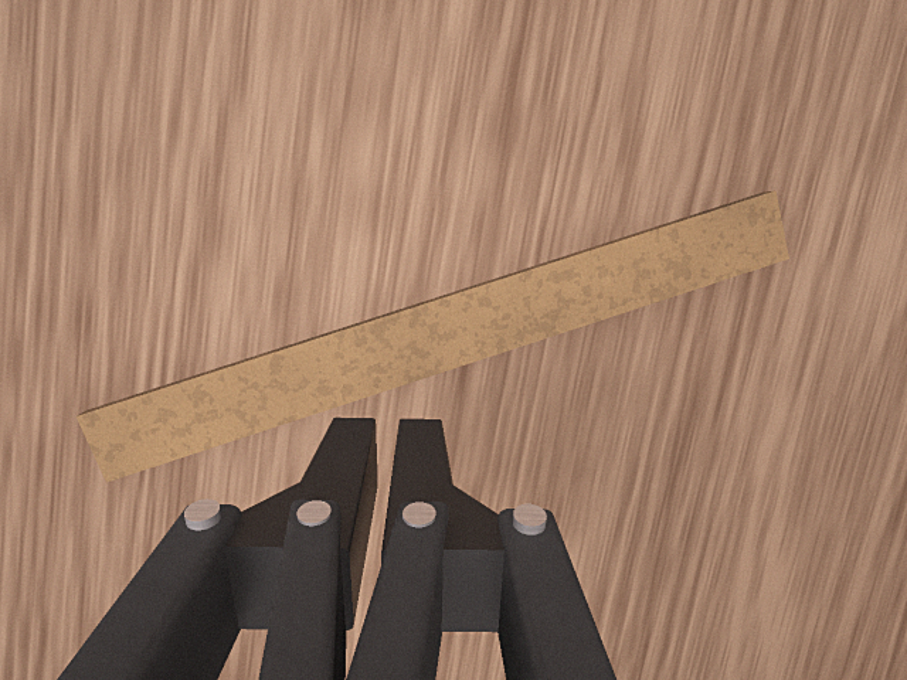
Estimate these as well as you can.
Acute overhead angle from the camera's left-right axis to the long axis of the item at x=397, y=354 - 17°
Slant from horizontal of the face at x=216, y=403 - 0°
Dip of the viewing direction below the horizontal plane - 78°
